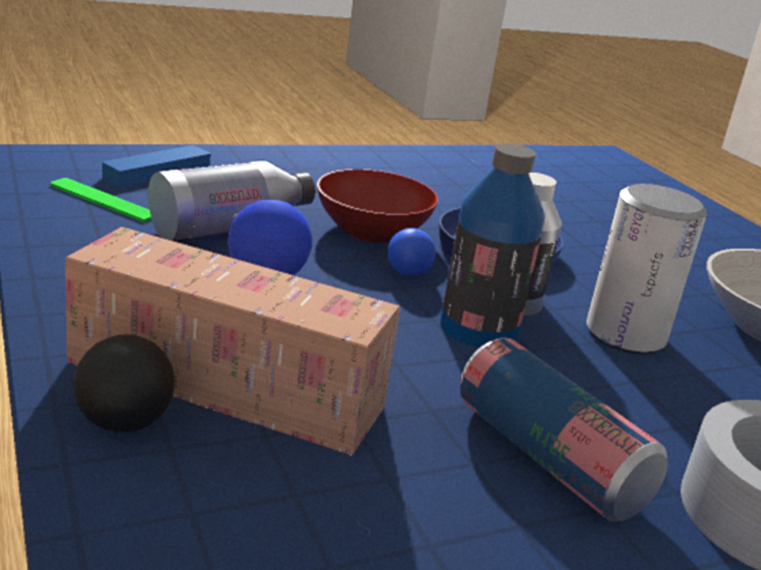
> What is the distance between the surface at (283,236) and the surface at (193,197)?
10.6 centimetres
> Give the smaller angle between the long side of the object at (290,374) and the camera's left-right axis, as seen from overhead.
20 degrees
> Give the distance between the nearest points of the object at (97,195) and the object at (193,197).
1.5 centimetres
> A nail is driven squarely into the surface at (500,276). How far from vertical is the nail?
90 degrees
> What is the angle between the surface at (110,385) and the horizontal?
61 degrees
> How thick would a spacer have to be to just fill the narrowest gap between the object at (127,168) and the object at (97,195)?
2.6 centimetres
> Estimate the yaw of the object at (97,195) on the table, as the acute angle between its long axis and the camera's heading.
64 degrees
